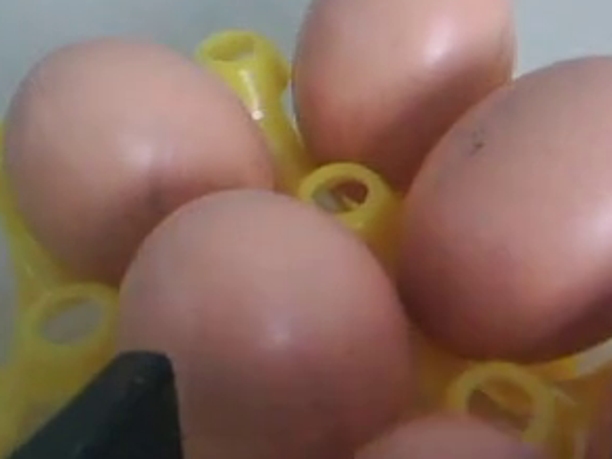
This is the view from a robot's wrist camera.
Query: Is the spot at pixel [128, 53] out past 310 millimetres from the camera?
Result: No
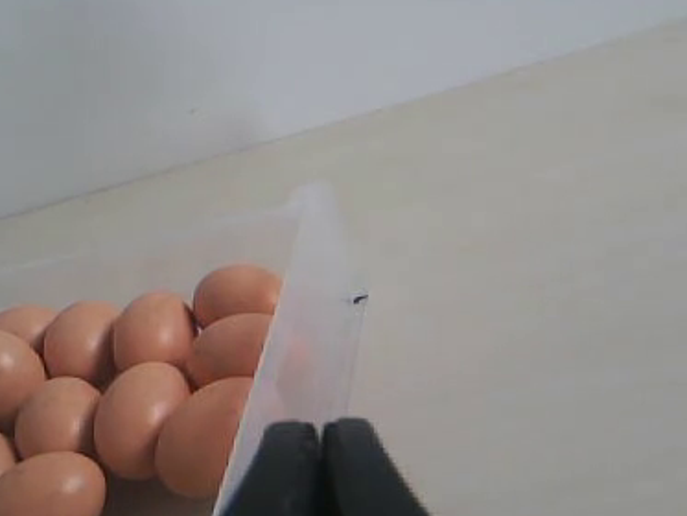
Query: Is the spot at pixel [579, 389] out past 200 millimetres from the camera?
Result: Yes
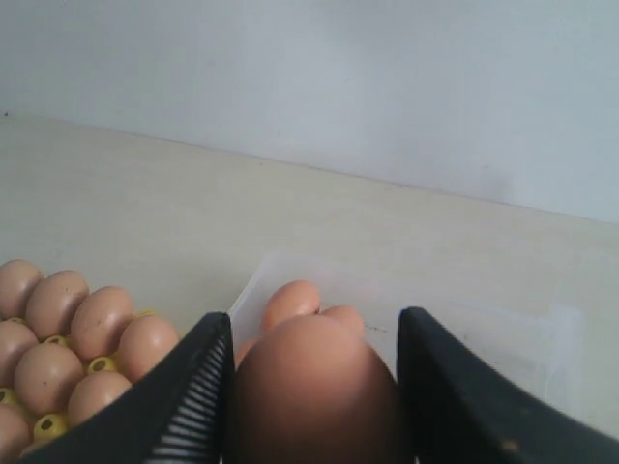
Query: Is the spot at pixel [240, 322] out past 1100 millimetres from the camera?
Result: No
